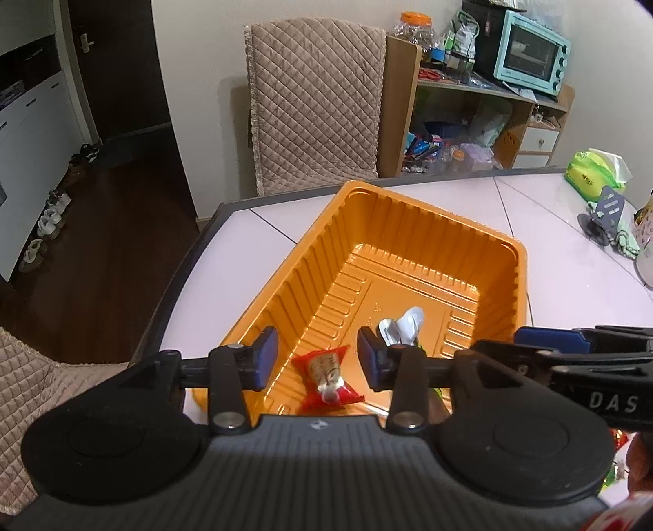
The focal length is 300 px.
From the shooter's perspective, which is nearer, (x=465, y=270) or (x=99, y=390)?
(x=99, y=390)

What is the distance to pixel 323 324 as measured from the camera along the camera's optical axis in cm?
28.7

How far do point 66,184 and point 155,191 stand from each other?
889 mm

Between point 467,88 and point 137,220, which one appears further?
point 137,220

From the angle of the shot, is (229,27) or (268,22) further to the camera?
(229,27)

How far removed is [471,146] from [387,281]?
1.03 meters

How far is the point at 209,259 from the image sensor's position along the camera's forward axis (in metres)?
0.34

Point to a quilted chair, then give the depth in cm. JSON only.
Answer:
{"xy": [316, 106], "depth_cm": 87.7}

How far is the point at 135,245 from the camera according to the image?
1.35m

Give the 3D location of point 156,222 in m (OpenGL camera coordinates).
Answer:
(-0.867, 0.191, -1.454)

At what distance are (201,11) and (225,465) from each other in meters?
1.15

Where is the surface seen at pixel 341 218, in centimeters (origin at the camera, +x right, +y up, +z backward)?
(2.3, 4.1, -31.1)

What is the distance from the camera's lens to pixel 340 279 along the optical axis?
0.32 m

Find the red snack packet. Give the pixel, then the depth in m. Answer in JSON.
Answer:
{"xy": [327, 378], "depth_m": 0.218}

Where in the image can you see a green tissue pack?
(596, 172)

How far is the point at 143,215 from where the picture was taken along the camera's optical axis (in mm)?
1496

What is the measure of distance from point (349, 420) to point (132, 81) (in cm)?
276.9

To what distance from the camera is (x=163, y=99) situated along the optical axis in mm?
2014

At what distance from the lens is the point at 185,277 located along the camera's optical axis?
32.2 cm

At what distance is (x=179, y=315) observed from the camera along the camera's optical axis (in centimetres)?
29.0
